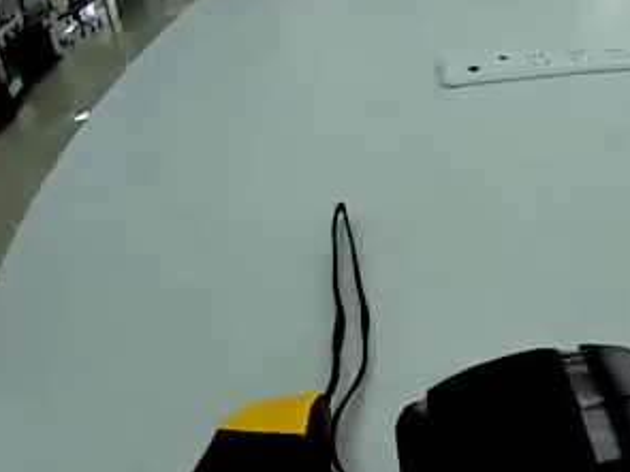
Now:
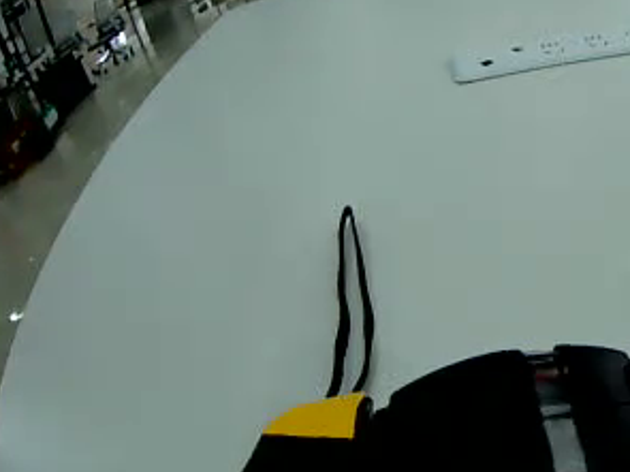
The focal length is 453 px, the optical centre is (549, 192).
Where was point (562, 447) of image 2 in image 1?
[599, 434]
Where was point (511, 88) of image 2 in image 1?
[498, 95]
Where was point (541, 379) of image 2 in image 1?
[574, 374]
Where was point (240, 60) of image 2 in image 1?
[220, 44]
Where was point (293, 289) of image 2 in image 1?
[283, 282]
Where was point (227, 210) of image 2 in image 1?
[210, 197]
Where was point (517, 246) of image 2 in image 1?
[509, 250]
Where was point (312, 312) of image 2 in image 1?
[304, 307]
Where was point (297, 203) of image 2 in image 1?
[285, 195]
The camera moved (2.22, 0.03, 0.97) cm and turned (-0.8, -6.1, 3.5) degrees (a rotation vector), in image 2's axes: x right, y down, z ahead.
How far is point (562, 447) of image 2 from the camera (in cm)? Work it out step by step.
Match in image 1: (599, 434)
Lens distortion: too large to triangulate
Estimated depth ≈ 7.8 cm
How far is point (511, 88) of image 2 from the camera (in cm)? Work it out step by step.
Match in image 1: (498, 95)
Lens distortion: small
Corrected for the turn = (498, 95) rotated by (0.8, 6.1, -3.5) degrees = (540, 91)
Parallax in x = 540 - 511 = 29 px
Pixels from centre = 540 - 549 = -9 px
Depth = (focal length · move right - pixels from centre · move ahead) / parallax = (453 · 2.22 - (-9) · 0.97) / 29 = (1005.66 - (-8.73)) / 29 = 1014.39 / 29 = 35.0 cm
